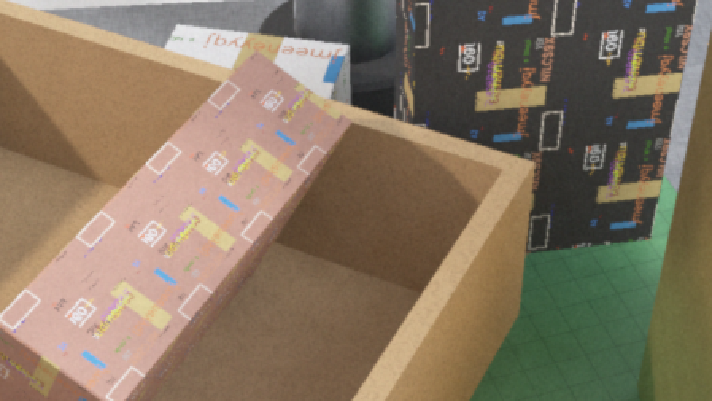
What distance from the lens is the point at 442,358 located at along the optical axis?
2.207ft

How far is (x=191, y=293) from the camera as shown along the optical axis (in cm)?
61.1

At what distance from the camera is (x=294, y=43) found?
894 mm

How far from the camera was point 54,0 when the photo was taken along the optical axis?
114.8 centimetres

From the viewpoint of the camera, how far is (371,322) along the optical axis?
0.798 metres

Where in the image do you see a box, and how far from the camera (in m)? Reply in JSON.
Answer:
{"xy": [553, 62], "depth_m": 0.747}

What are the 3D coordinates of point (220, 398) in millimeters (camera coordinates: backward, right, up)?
(-755, -77, -113)

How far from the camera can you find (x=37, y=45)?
84.1cm

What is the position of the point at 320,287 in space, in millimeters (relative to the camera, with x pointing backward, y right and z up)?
(-821, -22, -54)

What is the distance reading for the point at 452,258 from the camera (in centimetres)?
67.0

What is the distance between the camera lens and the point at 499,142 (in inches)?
30.69
